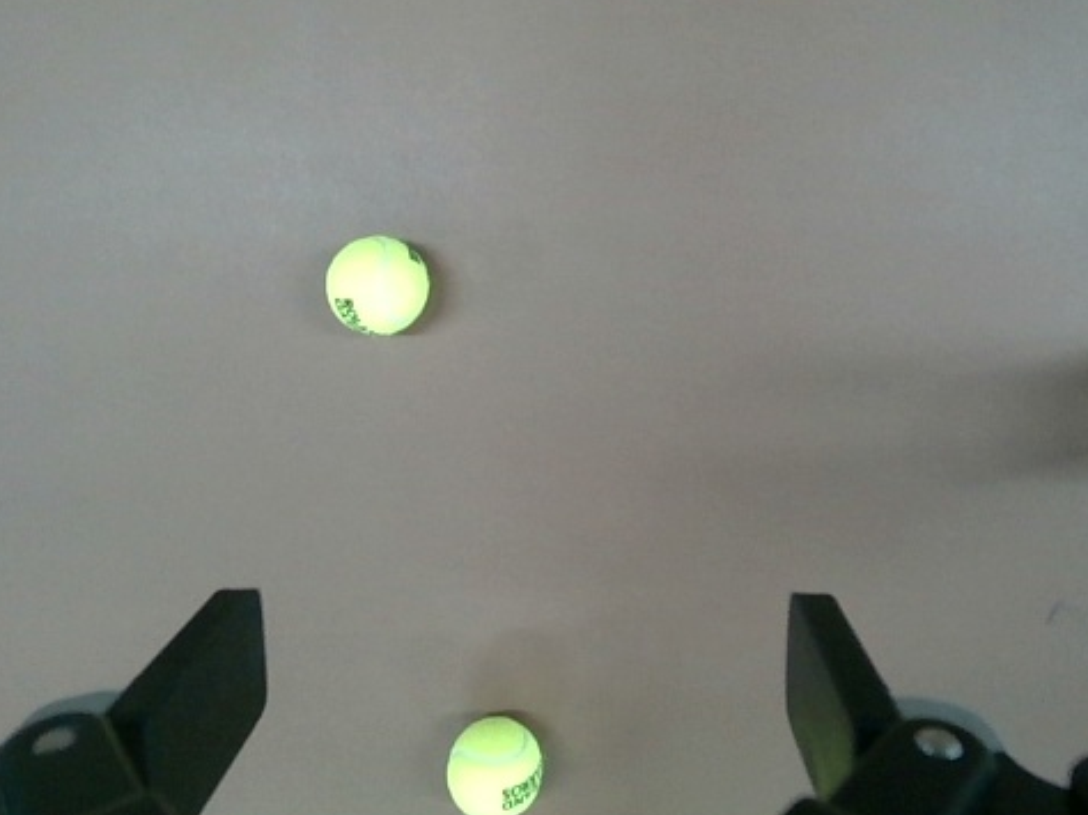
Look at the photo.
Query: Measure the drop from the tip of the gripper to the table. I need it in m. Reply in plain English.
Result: The drop is 0.482 m.
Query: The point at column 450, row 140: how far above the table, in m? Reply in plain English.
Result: It's 0.000 m up.
